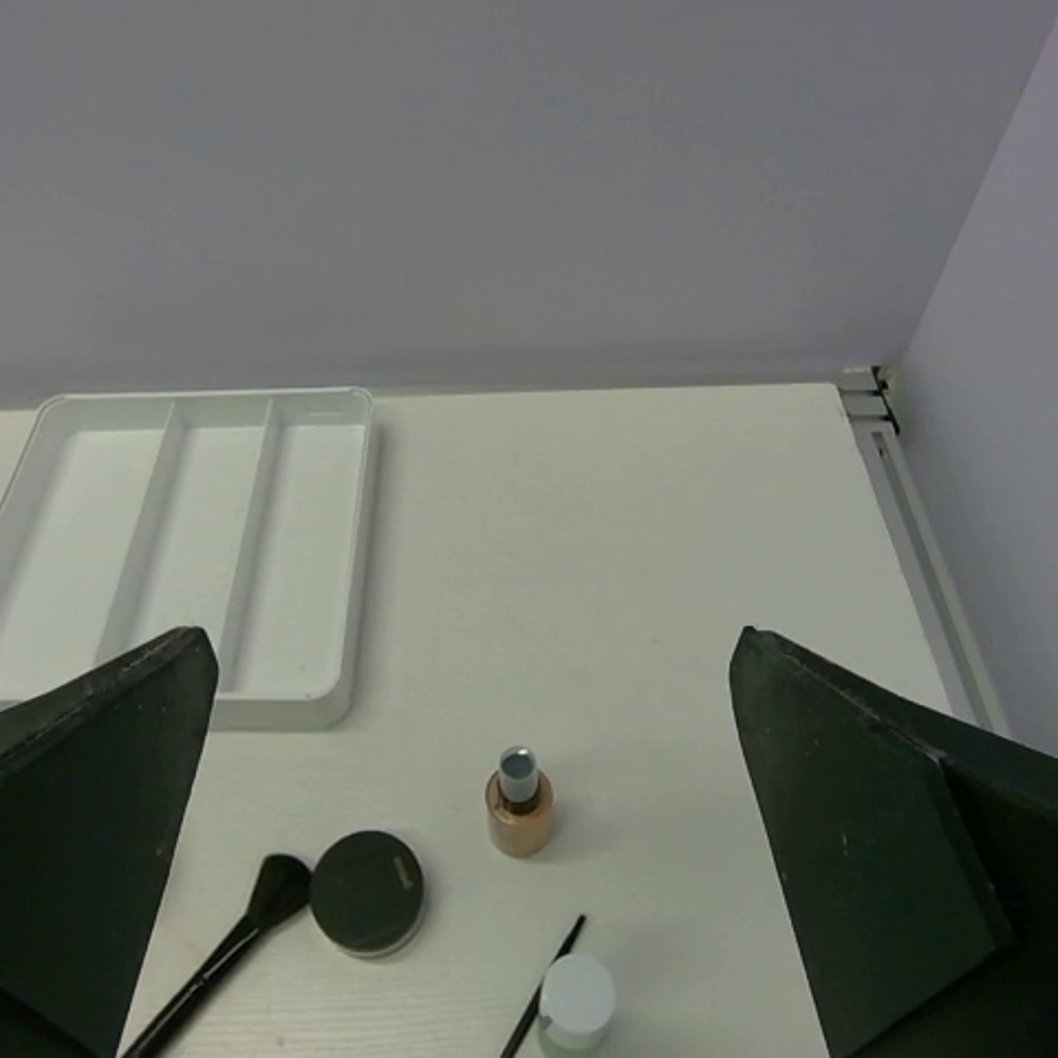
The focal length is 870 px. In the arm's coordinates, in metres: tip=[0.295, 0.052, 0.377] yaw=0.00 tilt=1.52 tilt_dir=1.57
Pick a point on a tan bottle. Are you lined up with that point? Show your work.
Tan bottle: at (521, 792)
Where the gripper would land, going straight down: (510, 1014)
Offset right in the picture: about 0.009 m
Offset up in the picture: about 0.088 m
Picture right, in the arm's axes = (cos(yaw), sin(yaw)) = (cos(0.00), sin(0.00)) = (1.000, 0.000)
Picture up, in the arm's axes = (-sin(yaw), cos(yaw)) = (0.000, 1.000)
Move = offset right * picture right + offset up * picture up = 0.009 * (1.000, 0.000) + 0.088 * (0.000, 1.000) = (0.009, 0.088) m
New position = tip + move = (0.295, 0.052) + (0.009, 0.088) = (0.304, 0.140) m
Distance to move = sqrt(0.009^2 + 0.088^2) = 0.088 m
Lined up (within 0.02 m)? 0.088 >= 0.02, so no
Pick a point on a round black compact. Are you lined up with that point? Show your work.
Round black compact: at (369, 880)
Where the gripper would land, going straight down: (510, 1014)
Offset right in the picture: about -0.074 m
Offset up in the picture: about 0.061 m
Picture right, in the arm's axes = (cos(yaw), sin(yaw)) = (cos(0.00), sin(0.00)) = (1.000, 0.000)
Picture up, in the arm's axes = (-sin(yaw), cos(yaw)) = (0.000, 1.000)
Move = offset right * picture right + offset up * picture up = -0.074 * (1.000, 0.000) + 0.061 * (0.000, 1.000) = (-0.074, 0.061) m
New position = tip + move = (0.295, 0.052) + (-0.074, 0.061) = (0.221, 0.113) m
Distance to move = sqrt((-0.074)^2 + 0.061^2) = 0.096 m
Lined up (within 0.02 m)? 0.096 >= 0.02, so no
